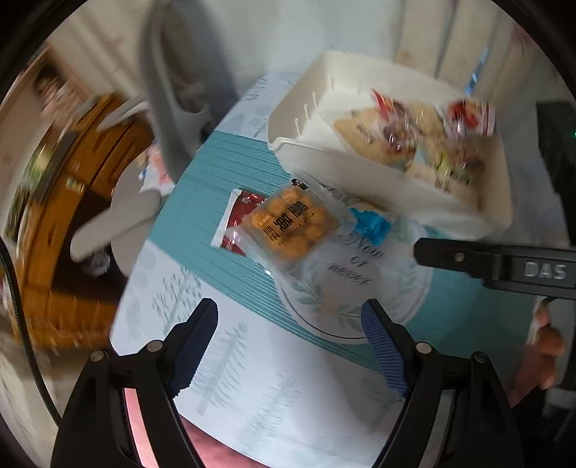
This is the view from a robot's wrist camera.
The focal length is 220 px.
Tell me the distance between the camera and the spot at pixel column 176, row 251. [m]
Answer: 0.307
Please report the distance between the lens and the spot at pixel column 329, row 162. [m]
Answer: 0.229
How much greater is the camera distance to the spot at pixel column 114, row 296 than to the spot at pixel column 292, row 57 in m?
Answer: 0.600
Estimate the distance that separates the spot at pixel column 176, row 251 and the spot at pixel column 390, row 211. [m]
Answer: 0.311
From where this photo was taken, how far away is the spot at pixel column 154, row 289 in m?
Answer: 0.296
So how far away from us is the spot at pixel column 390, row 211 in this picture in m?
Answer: 0.273
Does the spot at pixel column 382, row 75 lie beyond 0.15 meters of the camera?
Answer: Yes.
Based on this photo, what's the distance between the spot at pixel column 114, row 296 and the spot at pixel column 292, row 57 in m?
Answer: 1.356
